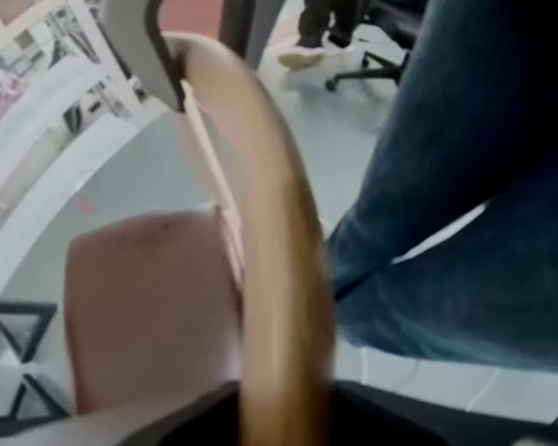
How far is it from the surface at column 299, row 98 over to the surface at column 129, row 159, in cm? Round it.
Roughly 84 cm.
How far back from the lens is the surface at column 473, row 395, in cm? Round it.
Roughly 53 cm.
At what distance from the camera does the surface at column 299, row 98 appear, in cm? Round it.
Roughly 110 cm.
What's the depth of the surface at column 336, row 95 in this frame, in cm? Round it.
Roughly 112 cm.
